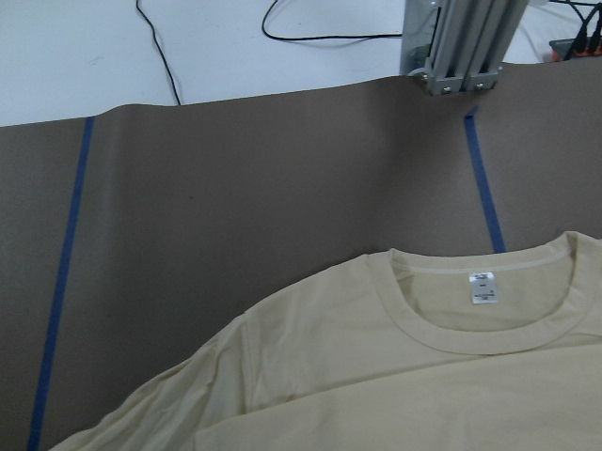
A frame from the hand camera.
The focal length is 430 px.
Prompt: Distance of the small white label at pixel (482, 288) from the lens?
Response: ~36.4 centimeters

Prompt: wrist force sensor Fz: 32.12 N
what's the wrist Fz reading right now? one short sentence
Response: The wrist Fz reading is 32.12 N.

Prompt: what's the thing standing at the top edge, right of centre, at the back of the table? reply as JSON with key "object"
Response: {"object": "metal post"}

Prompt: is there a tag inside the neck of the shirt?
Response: Yes, there is.

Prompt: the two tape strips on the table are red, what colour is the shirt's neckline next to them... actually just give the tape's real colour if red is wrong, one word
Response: Blue

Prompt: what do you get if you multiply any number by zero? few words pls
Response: Always zero.

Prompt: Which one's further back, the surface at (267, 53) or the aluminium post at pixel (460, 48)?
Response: The surface at (267, 53)

